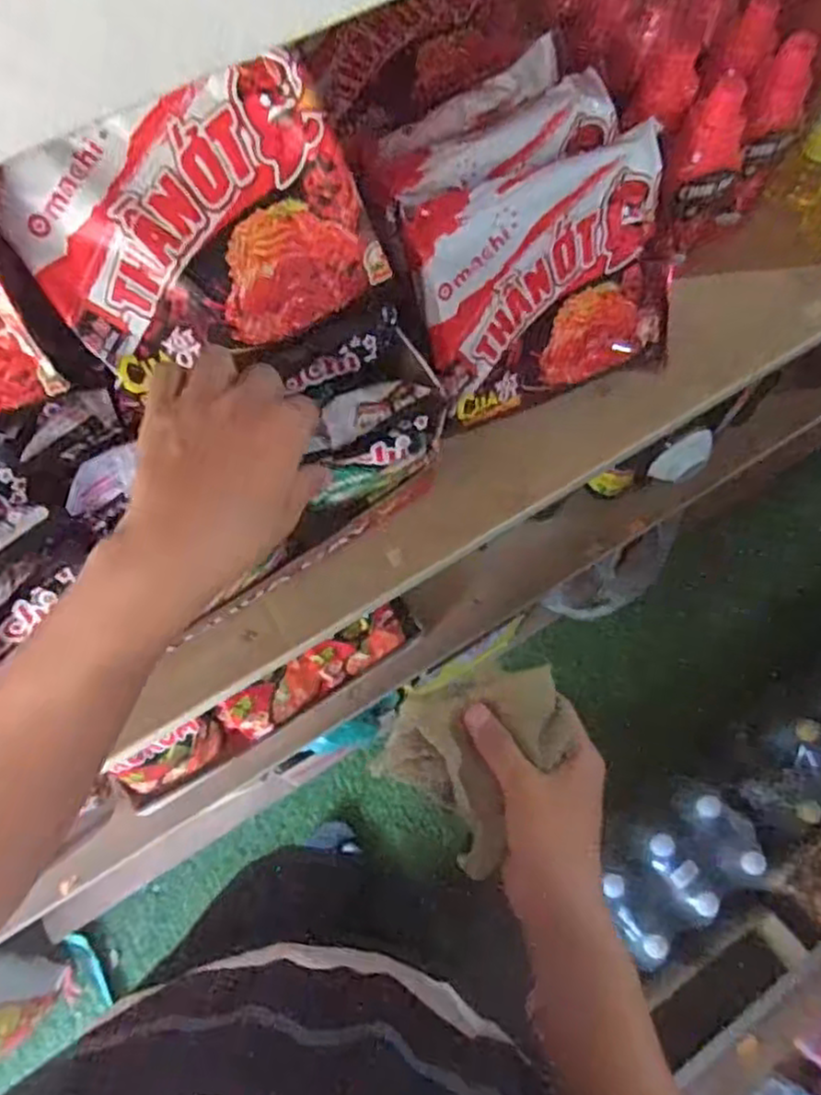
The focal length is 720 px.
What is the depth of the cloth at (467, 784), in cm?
43.8
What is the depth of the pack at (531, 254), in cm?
49.9
